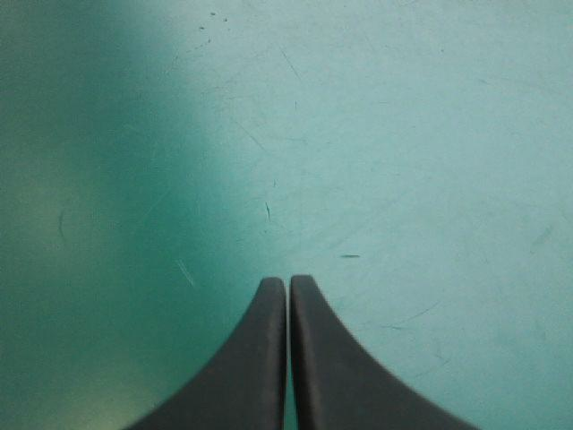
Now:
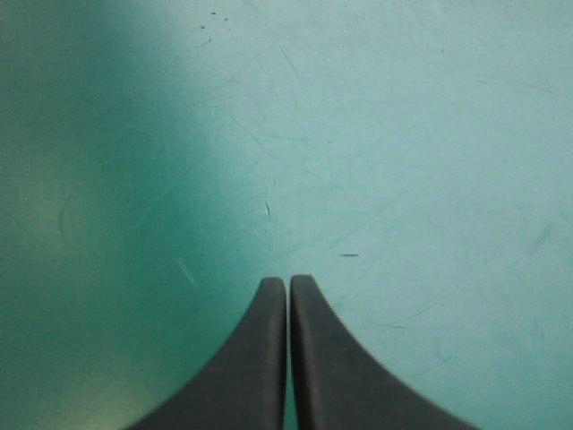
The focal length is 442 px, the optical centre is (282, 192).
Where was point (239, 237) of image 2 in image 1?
[239, 238]
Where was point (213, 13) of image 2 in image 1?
[213, 14]
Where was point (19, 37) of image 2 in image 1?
[18, 38]
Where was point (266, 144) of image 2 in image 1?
[266, 145]
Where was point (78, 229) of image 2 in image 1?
[78, 231]
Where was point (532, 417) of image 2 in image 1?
[533, 417]
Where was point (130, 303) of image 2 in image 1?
[130, 304]
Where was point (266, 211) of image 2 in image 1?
[266, 212]
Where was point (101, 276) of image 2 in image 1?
[101, 278]
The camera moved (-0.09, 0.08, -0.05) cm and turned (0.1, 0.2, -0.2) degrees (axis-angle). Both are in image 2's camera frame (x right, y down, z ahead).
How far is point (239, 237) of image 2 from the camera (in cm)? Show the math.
Match in image 1: (239, 238)
Lens distortion: small
Corrected for the turn = (239, 238) rotated by (-0.1, -0.2, 0.2) degrees = (237, 239)
Disparity in x = 237 - 239 = -2 px, too small to triangulate
Estimated depth: about 23.8 cm
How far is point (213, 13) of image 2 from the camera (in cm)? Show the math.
Match in image 1: (213, 14)
Lens distortion: small
Corrected for the turn = (213, 14) rotated by (-0.1, -0.2, 0.2) degrees = (212, 15)
Disparity in y = 15 - 13 = 2 px, too small to triangulate
Estimated depth: about 30.1 cm
